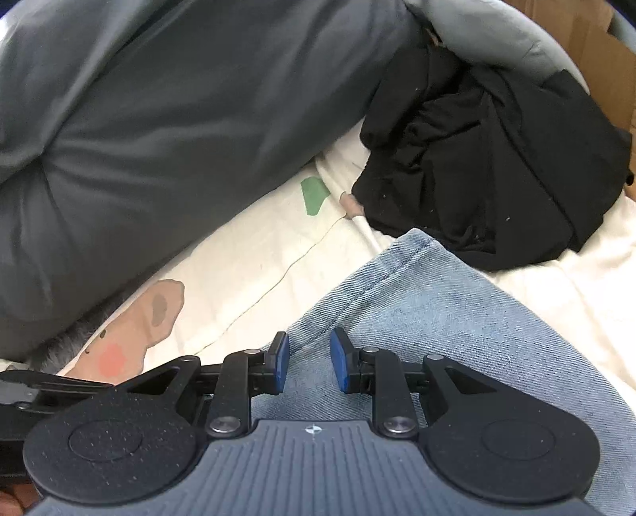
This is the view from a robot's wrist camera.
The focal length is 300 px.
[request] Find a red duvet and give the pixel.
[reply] Can't see any red duvet.
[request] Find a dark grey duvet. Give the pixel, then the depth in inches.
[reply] (178, 118), 9.2 inches
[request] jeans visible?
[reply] Yes.
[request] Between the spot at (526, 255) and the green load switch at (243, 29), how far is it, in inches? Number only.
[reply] No green load switch in this image.
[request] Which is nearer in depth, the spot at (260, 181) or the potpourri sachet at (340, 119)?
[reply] Can't see any potpourri sachet.
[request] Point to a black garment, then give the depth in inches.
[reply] (497, 158), 7.6 inches
